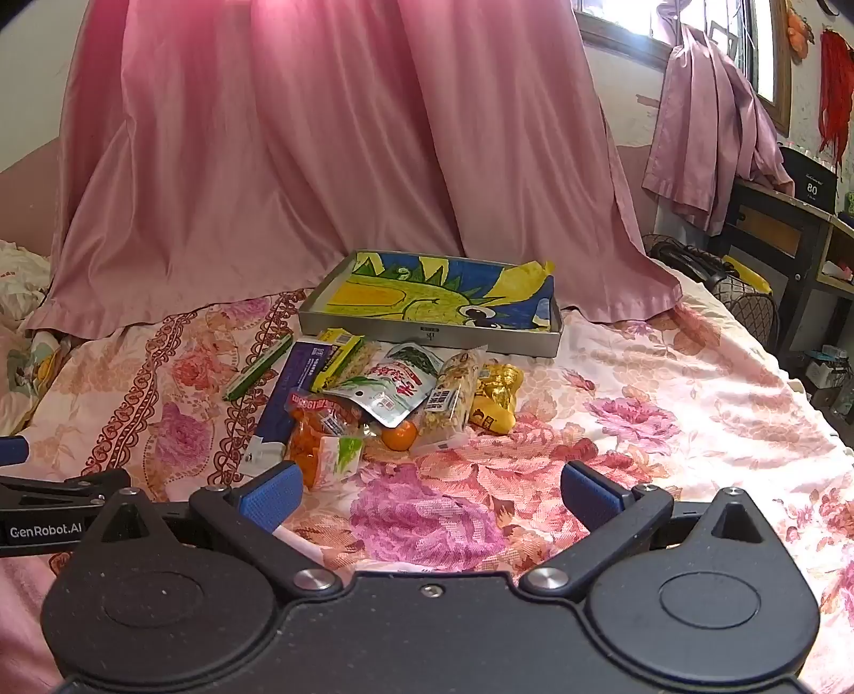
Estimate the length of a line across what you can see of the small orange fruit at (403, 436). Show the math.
Actual size: about 3.5 cm
Opposite edges: (383, 444), (418, 431)
Apparent size = sqrt((418 - 383)^2 + (444 - 431)^2) = 37 px
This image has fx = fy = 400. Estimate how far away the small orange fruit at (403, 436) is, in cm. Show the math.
Distance from the camera = focal length * actual size / apparent size = 400 * 3.5 / 37 = 37.8 cm
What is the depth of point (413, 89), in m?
0.59
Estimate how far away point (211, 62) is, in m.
0.50
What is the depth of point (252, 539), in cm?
6.6
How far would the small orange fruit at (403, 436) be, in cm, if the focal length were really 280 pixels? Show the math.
Distance from the camera = focal length * actual size / apparent size = 280 * 3.5 / 37 = 26.5 cm
